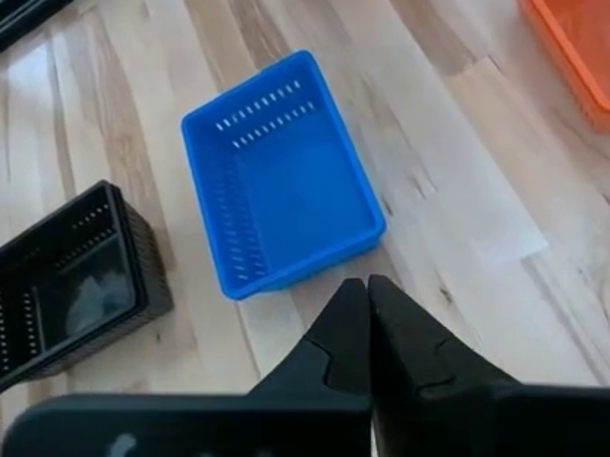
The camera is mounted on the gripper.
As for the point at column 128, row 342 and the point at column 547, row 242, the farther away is the point at column 128, row 342.
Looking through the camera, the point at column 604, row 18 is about 324 mm away.
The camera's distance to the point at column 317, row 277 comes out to 358 mm.
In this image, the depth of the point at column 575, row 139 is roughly 316 mm.
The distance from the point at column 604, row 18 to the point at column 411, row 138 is 155 mm.
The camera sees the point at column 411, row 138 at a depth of 363 mm.
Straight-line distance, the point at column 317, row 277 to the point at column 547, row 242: 160 mm.
